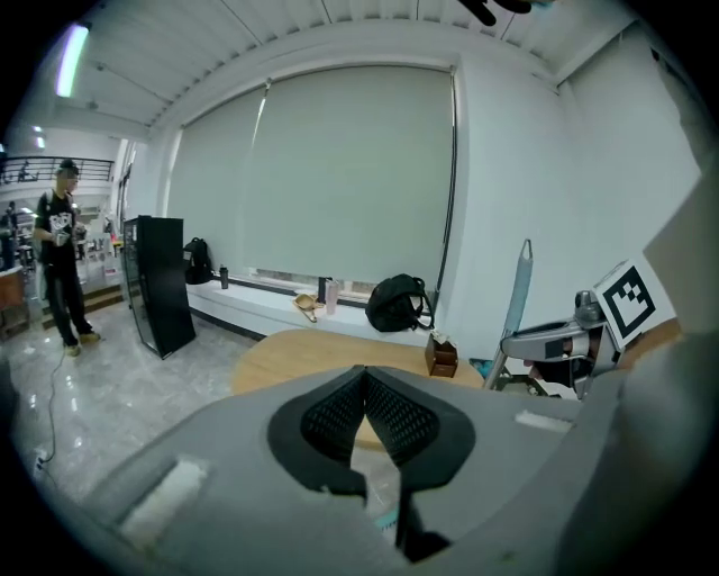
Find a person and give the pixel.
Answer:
[57, 259]

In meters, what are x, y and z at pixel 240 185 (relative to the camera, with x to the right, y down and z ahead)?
(-1.110, -0.921, 1.235)

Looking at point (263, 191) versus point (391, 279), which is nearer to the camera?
point (391, 279)

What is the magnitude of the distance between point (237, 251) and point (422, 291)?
164.6cm

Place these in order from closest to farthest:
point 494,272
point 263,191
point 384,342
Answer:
point 384,342 → point 494,272 → point 263,191

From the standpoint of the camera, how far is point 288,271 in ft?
4.43

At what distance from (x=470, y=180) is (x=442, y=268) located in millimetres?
611

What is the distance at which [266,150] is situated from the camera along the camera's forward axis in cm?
112.7

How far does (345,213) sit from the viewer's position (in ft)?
3.85

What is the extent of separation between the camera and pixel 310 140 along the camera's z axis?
3.494 feet

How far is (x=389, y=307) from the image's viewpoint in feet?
3.28

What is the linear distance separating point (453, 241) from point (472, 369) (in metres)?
0.79

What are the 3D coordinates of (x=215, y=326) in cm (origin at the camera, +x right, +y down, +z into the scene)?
(-150.6, 42.8, 140.3)

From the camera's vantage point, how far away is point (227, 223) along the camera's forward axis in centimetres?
134.8

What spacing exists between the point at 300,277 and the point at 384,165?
1173mm

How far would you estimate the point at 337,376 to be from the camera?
0.309 feet

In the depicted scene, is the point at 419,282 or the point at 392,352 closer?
the point at 392,352

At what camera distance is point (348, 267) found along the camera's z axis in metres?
1.26

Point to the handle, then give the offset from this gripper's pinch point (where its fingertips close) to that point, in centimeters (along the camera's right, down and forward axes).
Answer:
(516, 298), offset (19.0, -3.6, 6.4)
